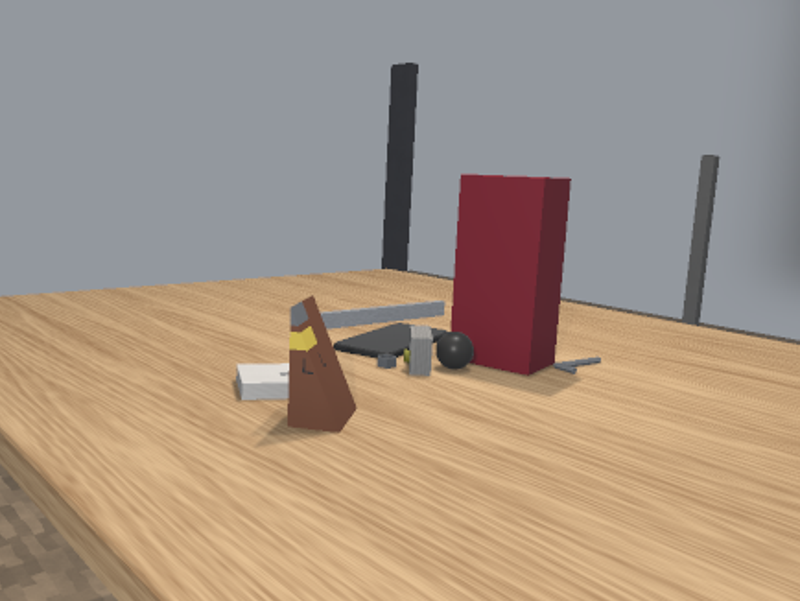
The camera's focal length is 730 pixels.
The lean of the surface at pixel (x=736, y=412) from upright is 90°.
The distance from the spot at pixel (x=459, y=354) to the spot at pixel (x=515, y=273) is 101 millimeters.
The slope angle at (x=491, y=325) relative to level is 90°.
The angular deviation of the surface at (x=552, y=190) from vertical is 0°.
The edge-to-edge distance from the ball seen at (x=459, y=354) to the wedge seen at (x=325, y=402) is 159 millimeters.
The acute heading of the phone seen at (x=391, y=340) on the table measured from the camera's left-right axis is 61°.
